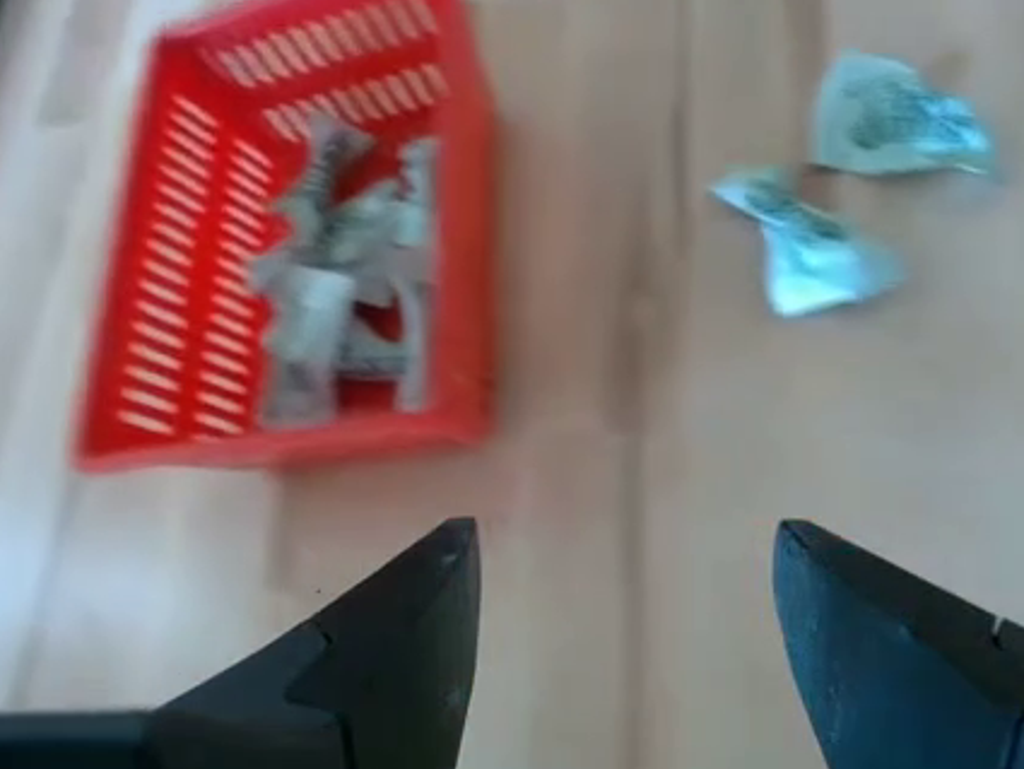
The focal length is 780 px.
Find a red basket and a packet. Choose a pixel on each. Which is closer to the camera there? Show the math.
Red basket: pixel (345, 47), depth ≈ 25.4 cm
Packet: pixel (897, 128), depth ≈ 21.2 cm
Depths: 21.2 < 25.4
Answer: packet
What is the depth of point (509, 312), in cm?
24.4
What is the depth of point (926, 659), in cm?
6.9
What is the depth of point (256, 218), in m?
0.279
